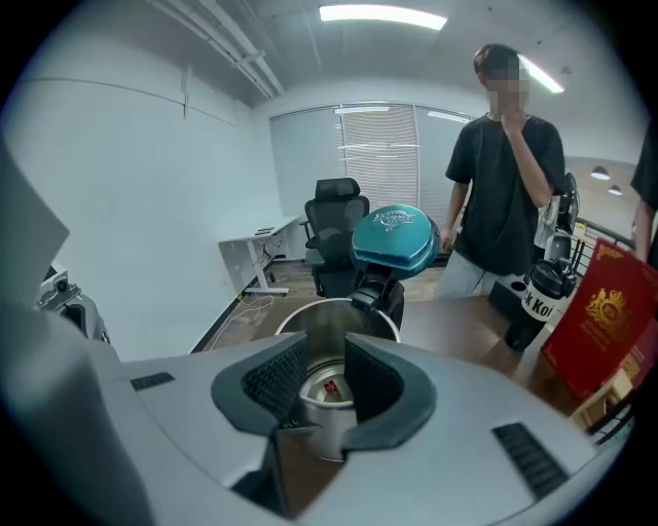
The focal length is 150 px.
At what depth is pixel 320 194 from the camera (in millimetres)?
1152

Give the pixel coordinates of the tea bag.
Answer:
(330, 387)

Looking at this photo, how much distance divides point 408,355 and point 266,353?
0.073m

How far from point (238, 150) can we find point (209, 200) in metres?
0.870

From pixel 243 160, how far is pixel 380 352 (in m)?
2.411

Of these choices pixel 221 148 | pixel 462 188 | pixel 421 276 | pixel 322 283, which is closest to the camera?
pixel 462 188

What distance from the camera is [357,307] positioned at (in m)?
0.138

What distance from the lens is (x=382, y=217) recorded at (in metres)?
0.153

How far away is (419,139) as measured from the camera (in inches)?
69.06

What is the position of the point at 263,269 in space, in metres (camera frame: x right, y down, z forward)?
(-0.987, 0.156, 2.321)

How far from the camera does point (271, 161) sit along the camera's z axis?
84.74 inches

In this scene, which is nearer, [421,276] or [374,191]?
[421,276]

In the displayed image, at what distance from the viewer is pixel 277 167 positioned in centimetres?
221.0

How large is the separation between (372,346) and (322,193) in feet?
3.959

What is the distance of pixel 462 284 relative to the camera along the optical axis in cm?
59.2

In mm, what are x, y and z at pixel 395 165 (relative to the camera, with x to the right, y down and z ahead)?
(1012, -1395, 1999)

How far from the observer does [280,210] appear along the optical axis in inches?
96.32

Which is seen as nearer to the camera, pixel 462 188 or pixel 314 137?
pixel 462 188
